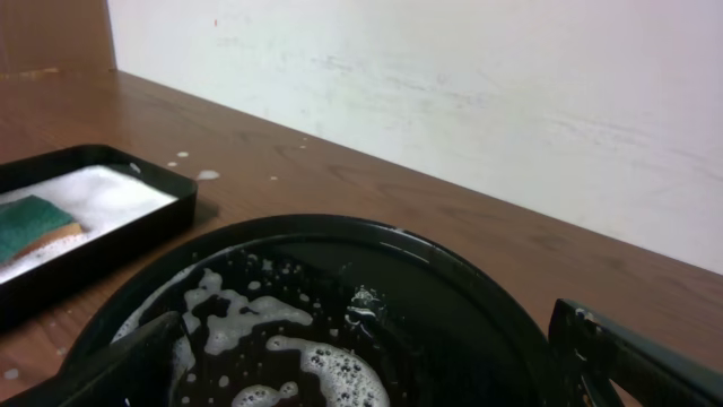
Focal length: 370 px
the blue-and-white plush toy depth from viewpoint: Not in the image
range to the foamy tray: 43 cm
